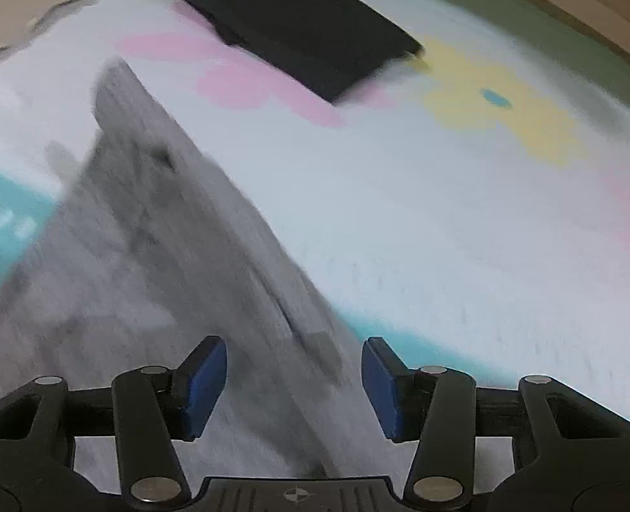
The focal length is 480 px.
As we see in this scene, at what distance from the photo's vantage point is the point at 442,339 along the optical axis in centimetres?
35.9

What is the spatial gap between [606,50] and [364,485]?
4.512 ft

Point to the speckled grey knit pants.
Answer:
(147, 273)

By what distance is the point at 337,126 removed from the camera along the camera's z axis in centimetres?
49.0

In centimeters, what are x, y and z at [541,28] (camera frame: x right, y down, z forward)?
(54.5, -53.6, 96.1)

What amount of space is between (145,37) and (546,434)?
0.572m

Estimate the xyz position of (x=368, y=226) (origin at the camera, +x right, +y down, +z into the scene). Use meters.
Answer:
(0.046, -0.026, 0.412)

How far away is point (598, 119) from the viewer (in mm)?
751

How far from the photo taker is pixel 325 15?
567 mm

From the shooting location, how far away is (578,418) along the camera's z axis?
8.2cm

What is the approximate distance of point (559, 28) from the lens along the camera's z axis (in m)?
1.007

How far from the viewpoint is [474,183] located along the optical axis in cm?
49.9

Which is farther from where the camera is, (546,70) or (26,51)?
(546,70)

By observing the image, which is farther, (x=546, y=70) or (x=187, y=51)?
(x=546, y=70)

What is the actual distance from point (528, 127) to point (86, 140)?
571 millimetres

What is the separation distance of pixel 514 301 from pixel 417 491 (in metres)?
0.379

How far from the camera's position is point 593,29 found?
1019mm

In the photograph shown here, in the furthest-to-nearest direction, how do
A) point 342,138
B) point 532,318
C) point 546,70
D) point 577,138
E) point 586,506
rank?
point 546,70 → point 577,138 → point 342,138 → point 532,318 → point 586,506

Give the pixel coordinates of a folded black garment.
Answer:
(308,26)
